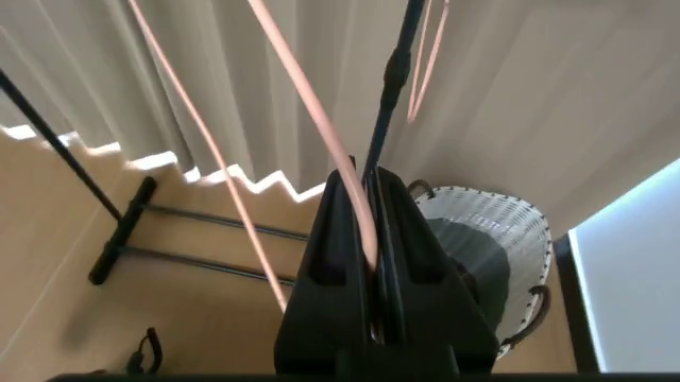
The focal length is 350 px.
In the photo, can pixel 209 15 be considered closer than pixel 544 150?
Yes

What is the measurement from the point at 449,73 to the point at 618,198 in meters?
0.596

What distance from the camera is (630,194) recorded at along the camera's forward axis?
2.977 feet

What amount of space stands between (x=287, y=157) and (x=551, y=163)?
83.7 cm

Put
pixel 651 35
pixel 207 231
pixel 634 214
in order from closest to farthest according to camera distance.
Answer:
pixel 651 35
pixel 634 214
pixel 207 231

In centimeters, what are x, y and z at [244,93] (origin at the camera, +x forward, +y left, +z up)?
(91.8, 25.4, 26.5)

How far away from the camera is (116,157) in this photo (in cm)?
121.7

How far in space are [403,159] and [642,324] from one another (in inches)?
29.50

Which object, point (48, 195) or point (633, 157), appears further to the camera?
point (48, 195)

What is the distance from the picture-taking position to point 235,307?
3.331 feet

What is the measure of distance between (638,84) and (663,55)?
0.077m

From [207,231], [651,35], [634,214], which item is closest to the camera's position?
[651,35]

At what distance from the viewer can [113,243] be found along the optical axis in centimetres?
105.7

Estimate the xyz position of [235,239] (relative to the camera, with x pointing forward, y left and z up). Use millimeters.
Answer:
(1117, 339, -150)

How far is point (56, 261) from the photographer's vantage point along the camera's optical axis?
103.7cm

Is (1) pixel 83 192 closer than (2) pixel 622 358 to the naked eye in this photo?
No

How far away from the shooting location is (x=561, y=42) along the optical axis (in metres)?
0.716

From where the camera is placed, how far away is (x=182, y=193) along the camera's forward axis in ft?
3.876

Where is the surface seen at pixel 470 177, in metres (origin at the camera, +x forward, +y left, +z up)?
(1.147, -0.431, 0.051)

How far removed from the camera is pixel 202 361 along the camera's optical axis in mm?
943

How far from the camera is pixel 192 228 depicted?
1.123m

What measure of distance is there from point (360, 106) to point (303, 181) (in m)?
0.428

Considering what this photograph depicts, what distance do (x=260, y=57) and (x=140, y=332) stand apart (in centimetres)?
82.2
